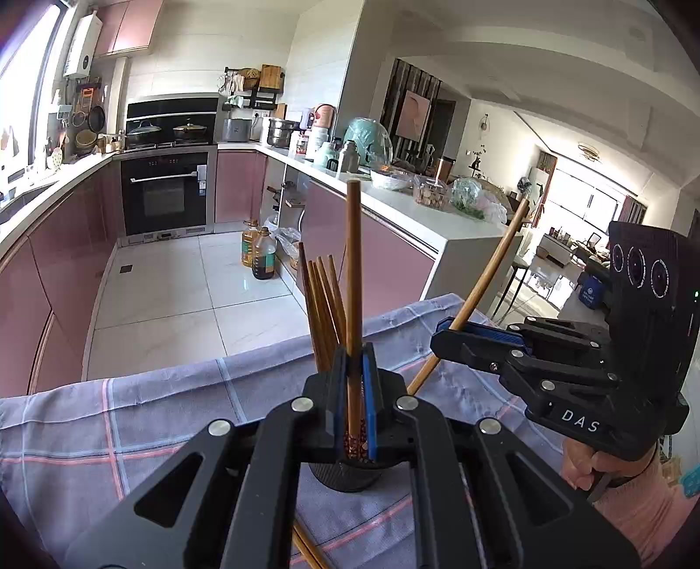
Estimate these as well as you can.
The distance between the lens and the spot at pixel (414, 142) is 352.1 cm.
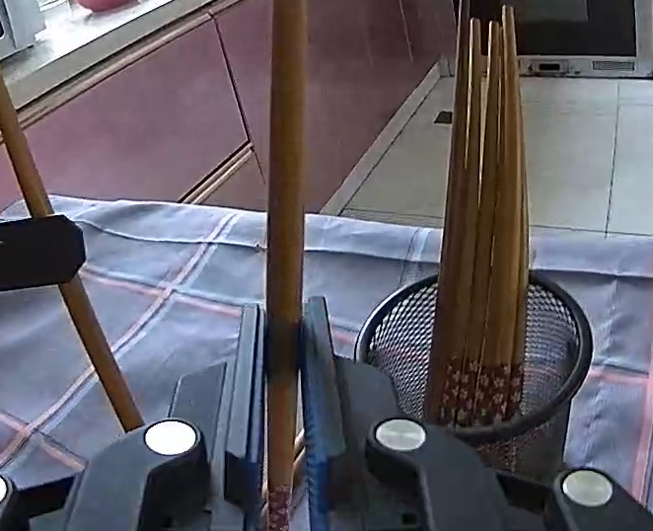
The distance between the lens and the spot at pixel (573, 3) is 206.9 cm.
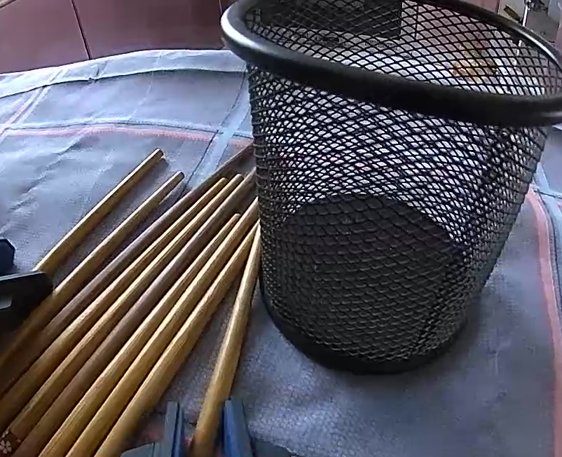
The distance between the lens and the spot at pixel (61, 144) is 23.2 cm.
